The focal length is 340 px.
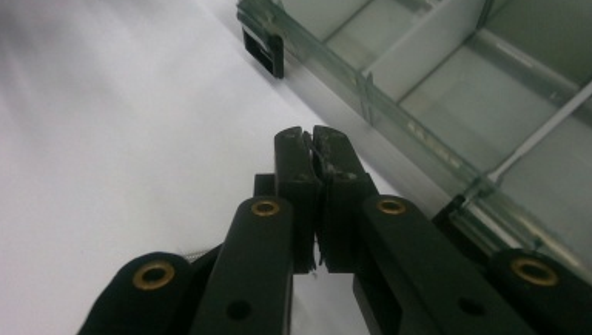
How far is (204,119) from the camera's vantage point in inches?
6.65

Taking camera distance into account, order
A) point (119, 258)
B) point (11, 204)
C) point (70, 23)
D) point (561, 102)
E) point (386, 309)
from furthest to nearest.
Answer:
point (70, 23) → point (11, 204) → point (119, 258) → point (561, 102) → point (386, 309)

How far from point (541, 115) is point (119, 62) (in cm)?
21.7

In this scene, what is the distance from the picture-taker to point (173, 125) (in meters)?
0.17

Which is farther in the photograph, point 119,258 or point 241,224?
point 119,258

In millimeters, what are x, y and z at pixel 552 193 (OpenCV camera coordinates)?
(91, 9, 122)

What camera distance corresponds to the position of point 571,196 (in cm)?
12.1

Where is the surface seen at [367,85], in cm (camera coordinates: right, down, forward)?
(2.3, -2.6, 10.7)

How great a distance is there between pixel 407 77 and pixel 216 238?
0.10 meters

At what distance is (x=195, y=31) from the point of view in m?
0.19

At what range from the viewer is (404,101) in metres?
0.14

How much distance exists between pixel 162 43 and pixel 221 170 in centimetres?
9.3

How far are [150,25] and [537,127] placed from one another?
20.7 centimetres

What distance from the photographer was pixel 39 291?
166 millimetres

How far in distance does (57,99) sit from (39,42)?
2.33 inches

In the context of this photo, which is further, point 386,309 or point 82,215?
point 82,215

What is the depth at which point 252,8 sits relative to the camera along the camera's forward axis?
5.31 inches

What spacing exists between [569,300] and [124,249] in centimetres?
16.6

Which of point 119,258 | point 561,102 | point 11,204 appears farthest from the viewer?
point 11,204

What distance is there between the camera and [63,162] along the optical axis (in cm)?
18.7

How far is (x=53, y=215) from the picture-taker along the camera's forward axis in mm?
179

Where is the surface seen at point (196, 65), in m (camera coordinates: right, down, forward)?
(-0.055, -0.056, 0.181)

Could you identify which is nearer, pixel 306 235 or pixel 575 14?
pixel 306 235
